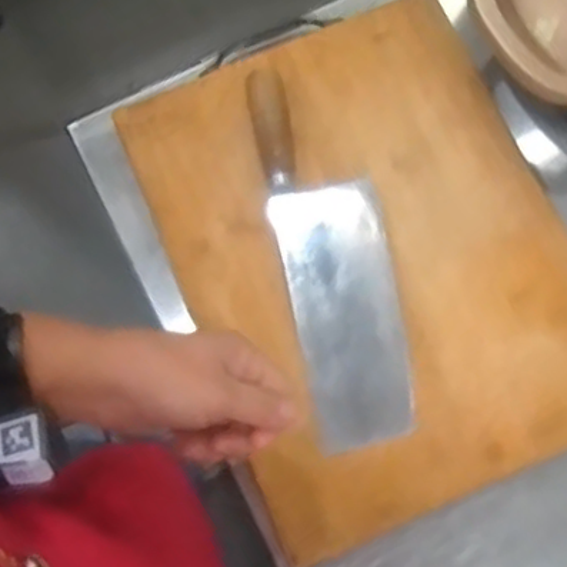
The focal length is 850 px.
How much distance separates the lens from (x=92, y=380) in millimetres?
452

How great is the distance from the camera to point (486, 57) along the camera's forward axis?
753mm

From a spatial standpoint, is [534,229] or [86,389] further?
[534,229]

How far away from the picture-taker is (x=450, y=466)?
24.54 inches

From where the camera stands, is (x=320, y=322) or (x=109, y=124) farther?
(x=109, y=124)

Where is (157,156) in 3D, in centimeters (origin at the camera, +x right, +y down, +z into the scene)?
(-10.5, -10.7, 71.5)

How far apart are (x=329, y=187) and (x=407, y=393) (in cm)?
17.1

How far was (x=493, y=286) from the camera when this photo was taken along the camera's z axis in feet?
2.138

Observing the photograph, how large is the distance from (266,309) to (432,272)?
0.133m

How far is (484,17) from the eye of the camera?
23.72 inches

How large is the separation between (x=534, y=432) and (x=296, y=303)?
8.06 inches

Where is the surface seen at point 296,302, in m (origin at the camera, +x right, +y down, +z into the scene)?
(0.010, 0.014, 0.662)

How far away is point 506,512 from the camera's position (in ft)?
2.058

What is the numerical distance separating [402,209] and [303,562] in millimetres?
275

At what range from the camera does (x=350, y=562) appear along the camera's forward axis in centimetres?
63.1

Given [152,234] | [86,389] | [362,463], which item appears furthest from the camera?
[152,234]

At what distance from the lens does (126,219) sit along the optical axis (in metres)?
0.713

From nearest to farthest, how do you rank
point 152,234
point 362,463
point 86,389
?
1. point 86,389
2. point 362,463
3. point 152,234

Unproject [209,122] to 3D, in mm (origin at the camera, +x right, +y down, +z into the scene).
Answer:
(-62, -134, 707)

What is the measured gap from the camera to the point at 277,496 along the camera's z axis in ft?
2.018

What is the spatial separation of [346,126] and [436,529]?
1.046ft

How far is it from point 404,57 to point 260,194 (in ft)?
0.579
